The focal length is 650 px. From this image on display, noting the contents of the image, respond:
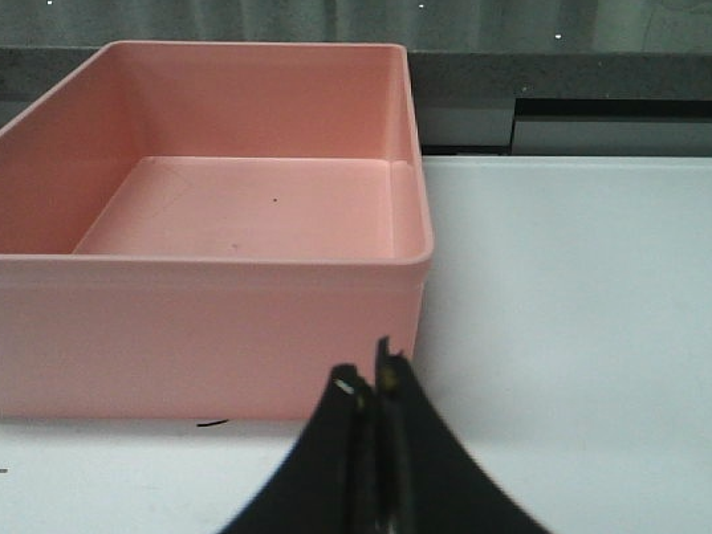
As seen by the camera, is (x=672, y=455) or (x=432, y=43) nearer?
(x=672, y=455)

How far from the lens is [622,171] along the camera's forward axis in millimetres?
559

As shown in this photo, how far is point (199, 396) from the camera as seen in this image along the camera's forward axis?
31.7 centimetres

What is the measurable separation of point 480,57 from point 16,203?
1.199 ft

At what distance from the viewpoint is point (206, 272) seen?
0.269 m

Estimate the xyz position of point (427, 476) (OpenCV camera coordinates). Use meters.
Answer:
(0.008, 0.025, 0.079)

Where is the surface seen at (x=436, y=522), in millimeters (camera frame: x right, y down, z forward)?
(8, 26, 70)

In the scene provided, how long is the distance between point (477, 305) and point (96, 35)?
41.0cm

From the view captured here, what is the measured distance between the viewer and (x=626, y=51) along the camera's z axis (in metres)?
0.538

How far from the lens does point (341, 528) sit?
0.069 metres

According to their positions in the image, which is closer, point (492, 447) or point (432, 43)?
point (492, 447)

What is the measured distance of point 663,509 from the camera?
0.290 metres

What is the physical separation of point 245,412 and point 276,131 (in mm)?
302

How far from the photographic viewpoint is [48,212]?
41.8 cm

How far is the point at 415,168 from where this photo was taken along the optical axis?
1.089 feet

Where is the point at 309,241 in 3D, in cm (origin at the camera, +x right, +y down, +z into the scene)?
(-3.3, -1.8, 46.4)

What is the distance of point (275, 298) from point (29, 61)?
400mm

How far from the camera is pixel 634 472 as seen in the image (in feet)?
1.004

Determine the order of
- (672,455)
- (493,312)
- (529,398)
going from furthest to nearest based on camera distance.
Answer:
(493,312) > (529,398) > (672,455)

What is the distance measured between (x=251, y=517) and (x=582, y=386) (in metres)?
0.311

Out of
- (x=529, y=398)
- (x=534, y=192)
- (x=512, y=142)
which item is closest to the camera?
(x=529, y=398)

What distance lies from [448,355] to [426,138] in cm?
28.2

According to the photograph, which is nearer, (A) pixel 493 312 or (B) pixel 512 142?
(A) pixel 493 312
